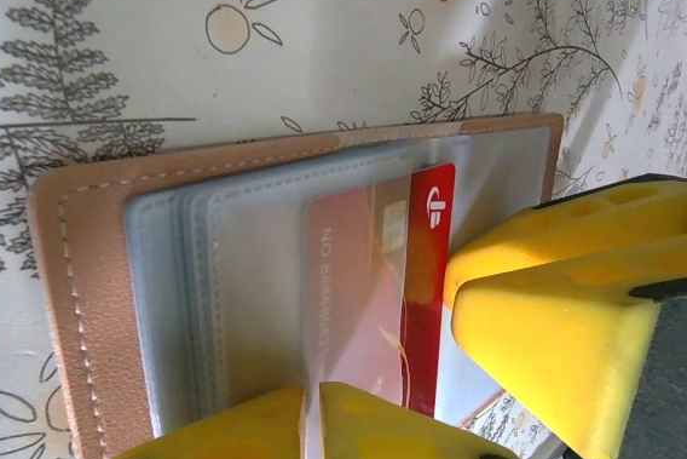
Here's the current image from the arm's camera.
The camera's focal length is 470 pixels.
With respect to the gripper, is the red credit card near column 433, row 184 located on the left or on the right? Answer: right
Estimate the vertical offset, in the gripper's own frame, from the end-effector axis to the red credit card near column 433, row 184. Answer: The gripper should go 0.035 m up.
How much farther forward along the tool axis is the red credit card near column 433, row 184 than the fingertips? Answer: About 0.033 m, forward only.
